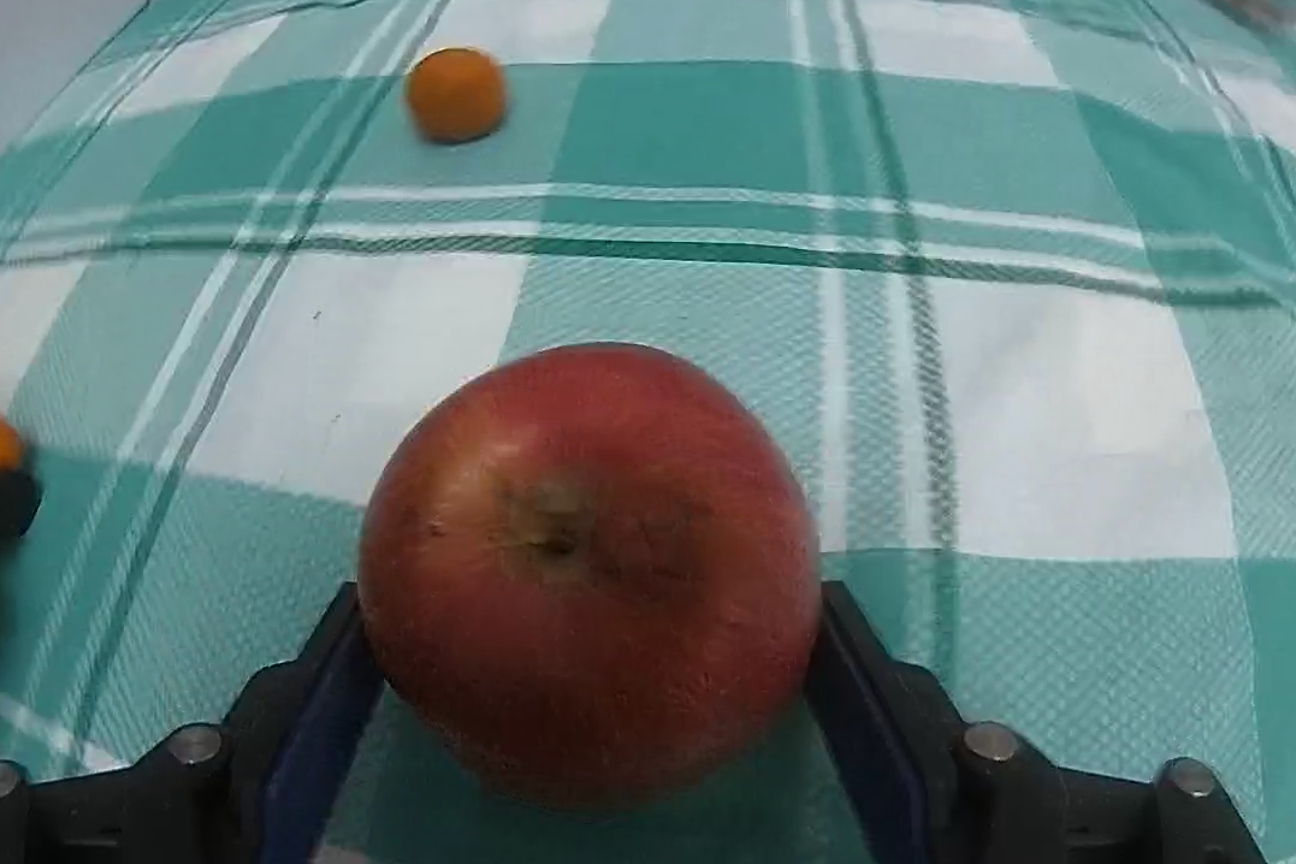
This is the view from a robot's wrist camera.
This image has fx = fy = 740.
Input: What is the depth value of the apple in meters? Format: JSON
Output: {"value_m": 0.084}
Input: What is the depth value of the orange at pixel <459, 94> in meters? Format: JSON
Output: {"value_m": 0.210}
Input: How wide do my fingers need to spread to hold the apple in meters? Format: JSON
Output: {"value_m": 0.058}
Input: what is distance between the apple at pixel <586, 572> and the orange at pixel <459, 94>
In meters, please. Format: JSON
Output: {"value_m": 0.174}
